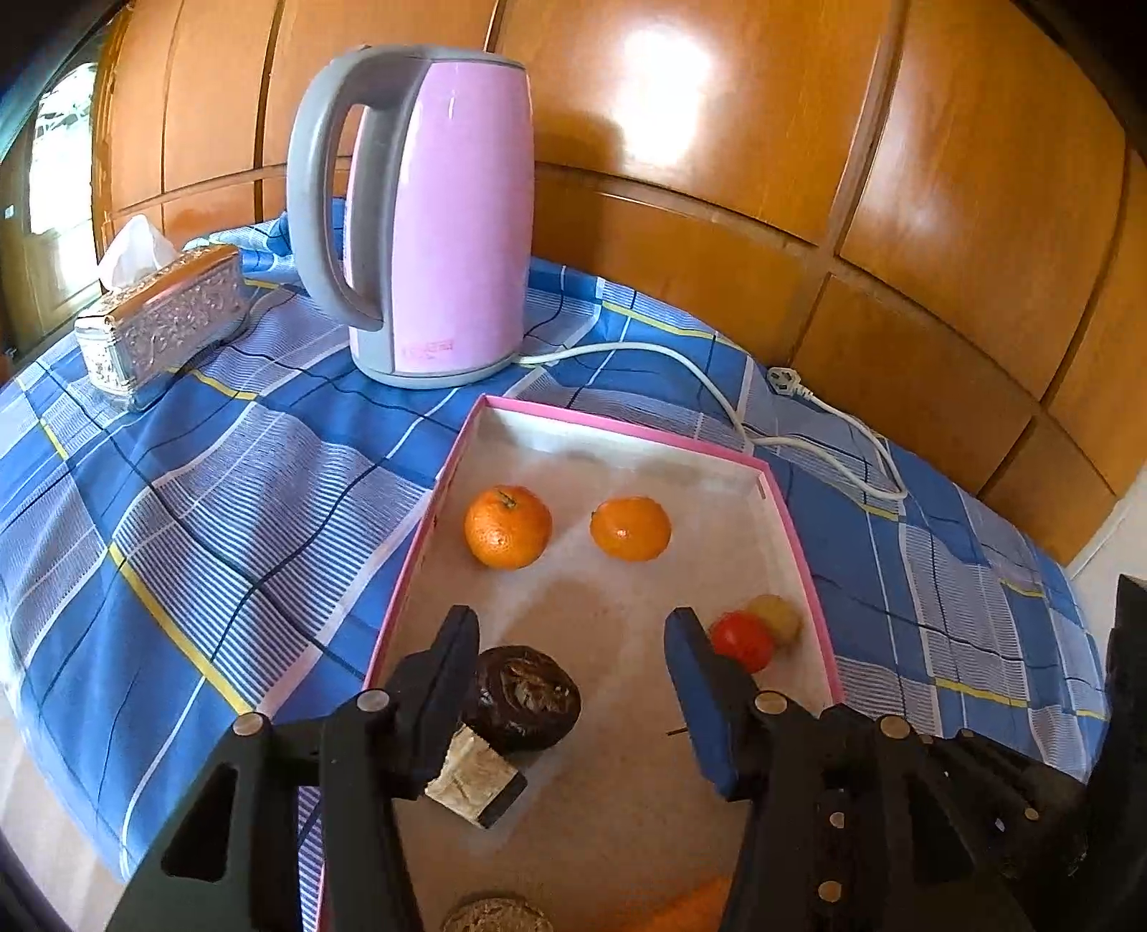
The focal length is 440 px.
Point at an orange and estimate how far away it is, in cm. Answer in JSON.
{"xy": [507, 525], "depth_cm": 18.3}
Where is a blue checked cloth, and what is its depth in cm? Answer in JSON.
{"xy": [201, 558], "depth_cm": 16.5}
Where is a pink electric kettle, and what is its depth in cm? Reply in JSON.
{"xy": [439, 192], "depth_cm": 20.5}
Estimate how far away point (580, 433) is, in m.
0.262
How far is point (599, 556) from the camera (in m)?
0.220
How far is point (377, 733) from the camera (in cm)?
6.7
